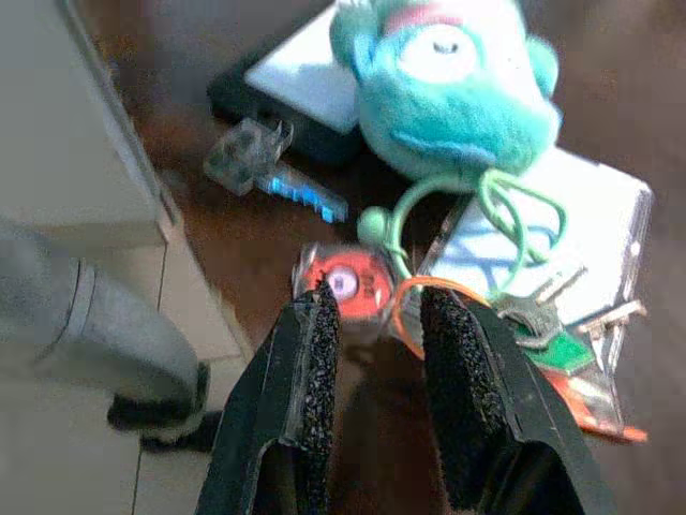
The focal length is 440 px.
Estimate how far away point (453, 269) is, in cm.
14.5
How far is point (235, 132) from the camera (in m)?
0.169
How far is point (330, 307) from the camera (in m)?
0.099
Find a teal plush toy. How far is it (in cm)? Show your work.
Location: (456, 81)
Endpoints: (366, 140), (559, 113)
Size in pixels = √((559 - 366)² + (140 - 113)²) = 195 px
Physical size ≈ 6.1 cm
Distance = focal length × physical size / size in pixels = 440 × 6.1 / 195 = 13.8 cm
